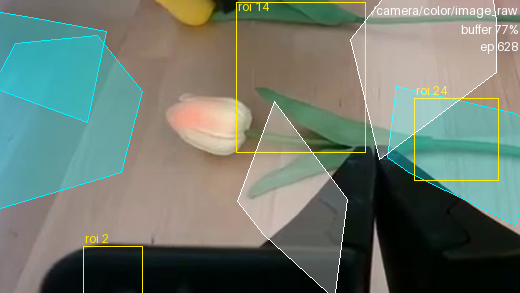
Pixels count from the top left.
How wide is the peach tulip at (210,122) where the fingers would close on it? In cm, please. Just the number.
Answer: 3.2
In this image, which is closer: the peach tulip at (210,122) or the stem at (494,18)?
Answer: peach tulip
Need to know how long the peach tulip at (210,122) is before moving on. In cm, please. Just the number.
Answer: 4.8
